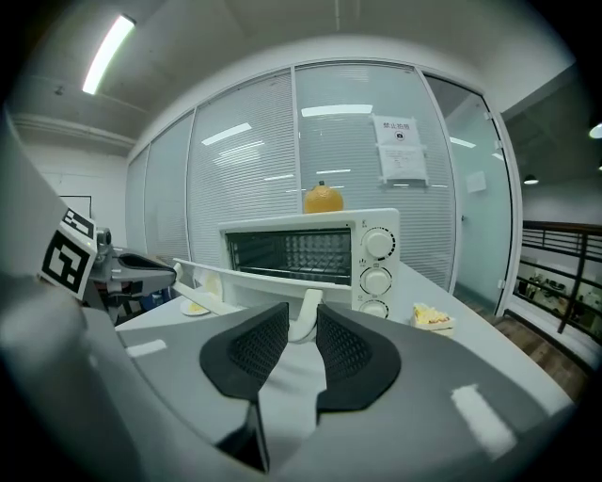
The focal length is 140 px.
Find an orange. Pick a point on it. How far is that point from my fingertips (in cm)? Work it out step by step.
Where the fingertips would meet: at (293, 303), depth ~ 10.7 cm
Orange: at (323, 198), depth ~ 30.8 cm
Ahead = object depth - fingertip depth = 30.8 - 10.7 = 20.1 cm
Right of the fingertips ~ 5.4 cm
Down from the fingertips ~ -13.8 cm
Distance = sqrt(ahead**2 + right**2 + down**2) = sqrt(20.1**2 + 5.4**2 + (-13.8)**2) = 25.0 cm
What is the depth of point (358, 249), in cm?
21.9
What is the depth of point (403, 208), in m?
0.76
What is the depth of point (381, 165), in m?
0.75
